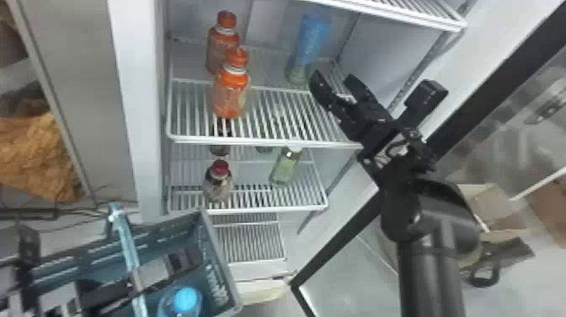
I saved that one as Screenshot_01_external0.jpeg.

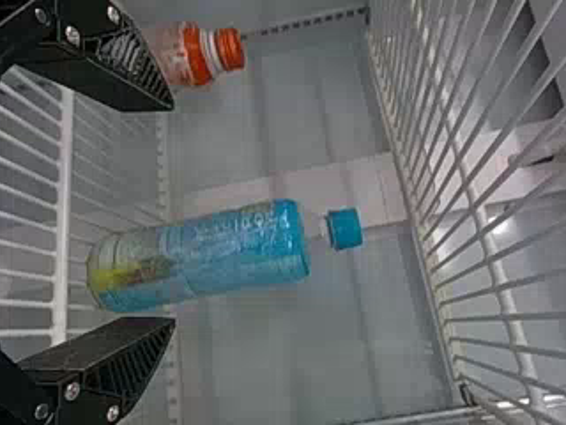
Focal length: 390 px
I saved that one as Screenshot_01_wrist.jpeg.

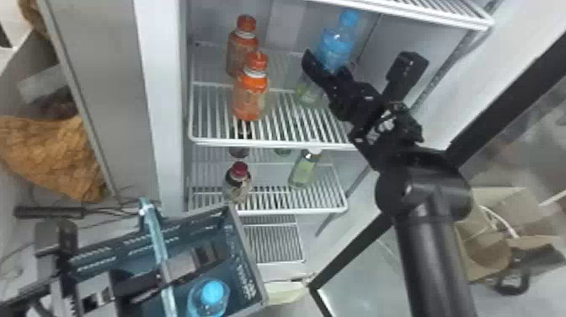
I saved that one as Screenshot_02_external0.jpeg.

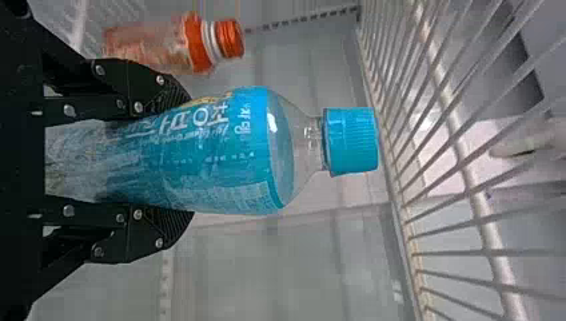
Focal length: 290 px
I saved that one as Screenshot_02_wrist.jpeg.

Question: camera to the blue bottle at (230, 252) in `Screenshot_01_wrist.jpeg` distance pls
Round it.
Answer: about 28 cm

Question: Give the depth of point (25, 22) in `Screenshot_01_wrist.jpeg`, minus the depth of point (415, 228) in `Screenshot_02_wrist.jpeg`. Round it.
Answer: -23 cm

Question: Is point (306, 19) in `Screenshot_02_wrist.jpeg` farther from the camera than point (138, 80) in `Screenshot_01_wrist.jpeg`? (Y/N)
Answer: Y

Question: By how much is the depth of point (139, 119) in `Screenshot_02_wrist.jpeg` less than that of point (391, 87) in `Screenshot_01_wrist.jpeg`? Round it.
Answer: 28 cm

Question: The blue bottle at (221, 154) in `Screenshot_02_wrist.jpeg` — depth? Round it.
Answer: about 11 cm

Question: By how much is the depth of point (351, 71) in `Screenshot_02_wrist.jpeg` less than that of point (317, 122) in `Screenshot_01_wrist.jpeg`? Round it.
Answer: 7 cm

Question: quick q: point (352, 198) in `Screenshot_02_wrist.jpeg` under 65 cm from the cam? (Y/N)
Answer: Y

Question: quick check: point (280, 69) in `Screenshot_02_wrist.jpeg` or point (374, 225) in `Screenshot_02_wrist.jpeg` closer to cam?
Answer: point (374, 225) in `Screenshot_02_wrist.jpeg`

